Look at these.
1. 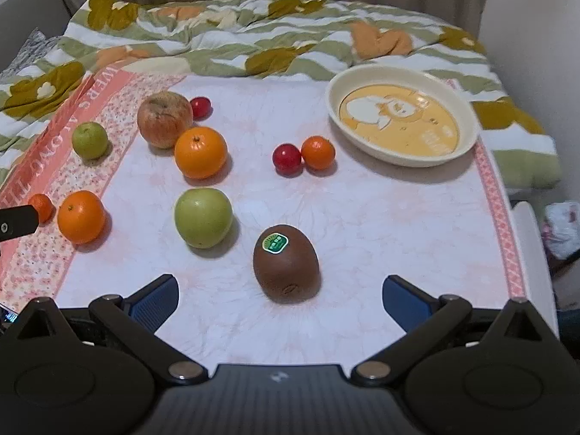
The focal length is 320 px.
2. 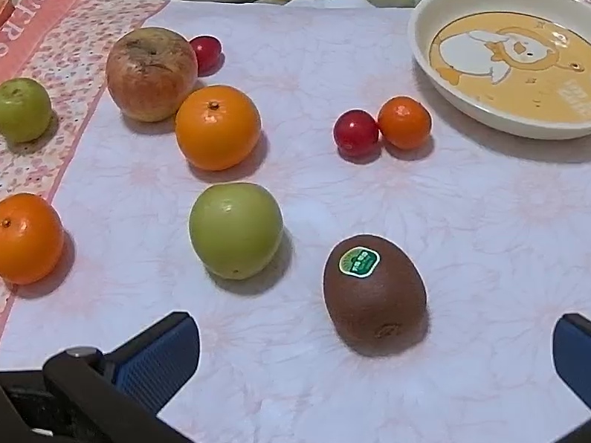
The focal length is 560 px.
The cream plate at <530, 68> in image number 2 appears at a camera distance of 447 mm.
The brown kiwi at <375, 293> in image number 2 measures 51 mm across.
